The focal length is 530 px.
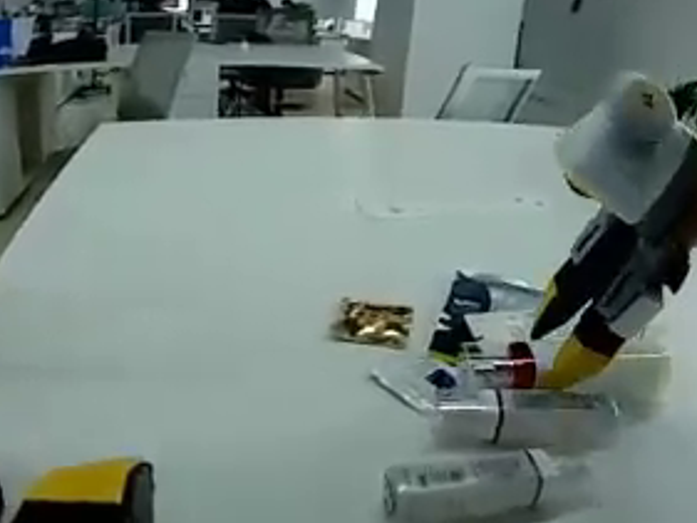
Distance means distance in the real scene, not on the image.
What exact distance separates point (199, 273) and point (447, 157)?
0.58 m

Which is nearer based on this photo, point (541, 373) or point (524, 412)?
point (524, 412)

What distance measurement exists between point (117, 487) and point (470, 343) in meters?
0.35

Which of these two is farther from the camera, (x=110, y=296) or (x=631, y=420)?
(x=110, y=296)

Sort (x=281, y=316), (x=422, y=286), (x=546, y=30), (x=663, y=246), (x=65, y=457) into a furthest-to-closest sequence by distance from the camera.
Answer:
1. (x=546, y=30)
2. (x=422, y=286)
3. (x=281, y=316)
4. (x=65, y=457)
5. (x=663, y=246)

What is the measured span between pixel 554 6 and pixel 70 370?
410.1cm

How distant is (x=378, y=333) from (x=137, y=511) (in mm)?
346

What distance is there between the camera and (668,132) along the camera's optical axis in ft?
0.76

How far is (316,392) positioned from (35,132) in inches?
121.65

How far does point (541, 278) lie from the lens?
0.53 metres

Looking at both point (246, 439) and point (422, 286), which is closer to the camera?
point (246, 439)

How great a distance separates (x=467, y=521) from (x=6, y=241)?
2453 millimetres

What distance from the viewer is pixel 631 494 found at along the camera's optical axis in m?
0.27

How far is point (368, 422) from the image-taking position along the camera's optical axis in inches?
13.41

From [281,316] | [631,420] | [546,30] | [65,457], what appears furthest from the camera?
[546,30]

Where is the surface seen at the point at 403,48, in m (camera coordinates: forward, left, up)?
(2.878, -0.291, 1.245)

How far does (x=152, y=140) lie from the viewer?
3.104 ft

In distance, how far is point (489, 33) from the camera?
2.92 m

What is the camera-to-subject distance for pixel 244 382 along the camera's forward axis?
0.37 metres

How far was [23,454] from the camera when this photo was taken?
0.913 feet

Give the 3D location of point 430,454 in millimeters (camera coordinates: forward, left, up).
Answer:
(315, -48, -124)

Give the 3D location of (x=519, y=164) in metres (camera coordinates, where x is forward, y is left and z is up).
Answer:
(0.937, -0.320, 0.182)

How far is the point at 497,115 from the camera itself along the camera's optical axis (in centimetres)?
155.5
